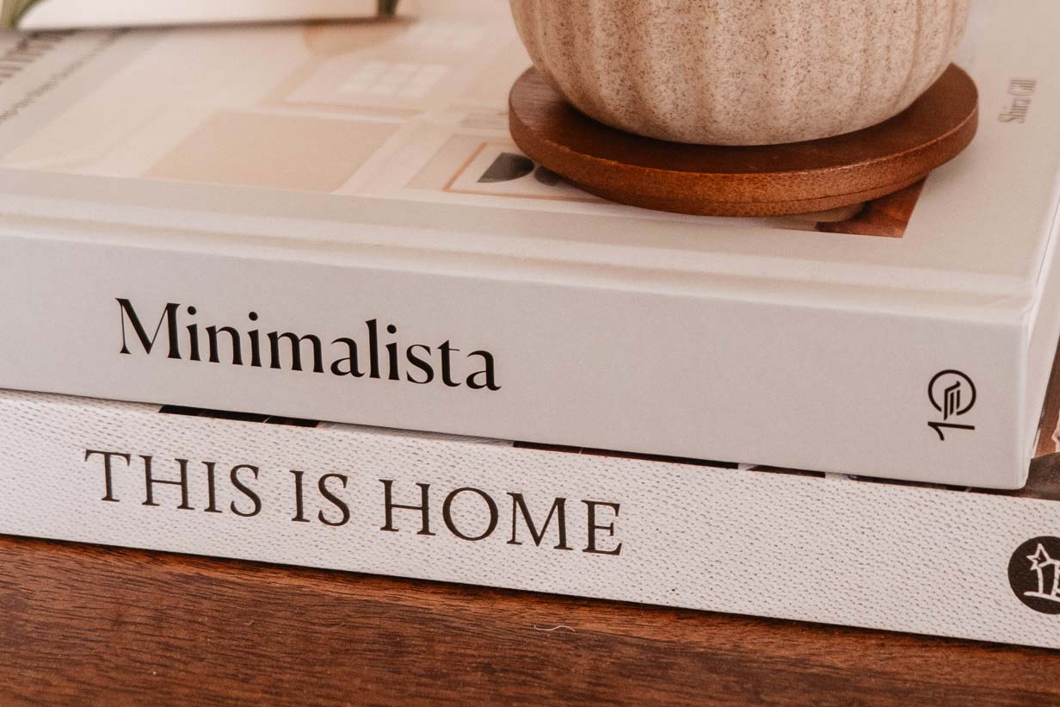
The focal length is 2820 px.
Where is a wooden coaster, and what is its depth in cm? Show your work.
Location: (743, 169)
Opposite edges: (526, 153), (971, 138)
Apparent size = sqrt((971 - 526)^2 + (153 - 138)^2) = 445 px
True size: about 8.0 cm
Depth = focal length * true size / apparent size = 2820 * 8.0 / 445 = 50.7 cm
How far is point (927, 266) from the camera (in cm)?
49.1
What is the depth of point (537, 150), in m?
0.522
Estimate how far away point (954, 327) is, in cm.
47.7
